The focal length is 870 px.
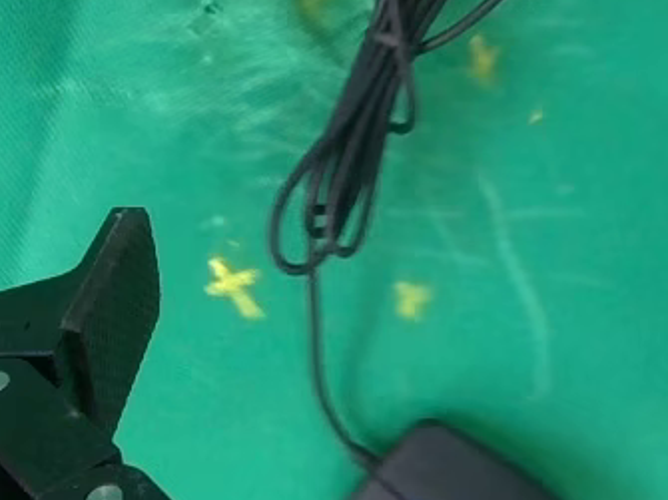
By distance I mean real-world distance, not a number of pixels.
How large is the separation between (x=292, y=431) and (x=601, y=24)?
17.1 centimetres

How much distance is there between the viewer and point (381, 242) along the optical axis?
286mm

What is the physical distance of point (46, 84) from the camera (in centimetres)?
24.3

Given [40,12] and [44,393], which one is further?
[40,12]

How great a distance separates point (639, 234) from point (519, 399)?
0.074m

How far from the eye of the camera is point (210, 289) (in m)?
0.277

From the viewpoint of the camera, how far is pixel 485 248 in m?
0.295

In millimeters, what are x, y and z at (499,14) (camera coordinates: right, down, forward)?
(52, -74, 267)

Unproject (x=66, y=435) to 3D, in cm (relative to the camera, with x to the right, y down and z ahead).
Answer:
(-2.8, 1.9, 9.4)

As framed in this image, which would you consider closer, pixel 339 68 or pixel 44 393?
pixel 44 393

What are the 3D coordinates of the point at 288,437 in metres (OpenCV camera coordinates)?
(-0.015, 0.063, 0.303)

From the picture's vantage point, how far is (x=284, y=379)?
11.62 inches

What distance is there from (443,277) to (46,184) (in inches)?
5.13

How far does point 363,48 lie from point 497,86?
54 millimetres

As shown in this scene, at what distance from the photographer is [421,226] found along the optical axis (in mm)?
287

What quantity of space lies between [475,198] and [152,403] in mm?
124

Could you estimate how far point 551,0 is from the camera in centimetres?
26.9

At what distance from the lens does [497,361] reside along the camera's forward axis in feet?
1.027

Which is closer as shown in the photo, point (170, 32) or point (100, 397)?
point (100, 397)

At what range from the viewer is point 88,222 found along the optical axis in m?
0.260

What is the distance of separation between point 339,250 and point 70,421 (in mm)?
176
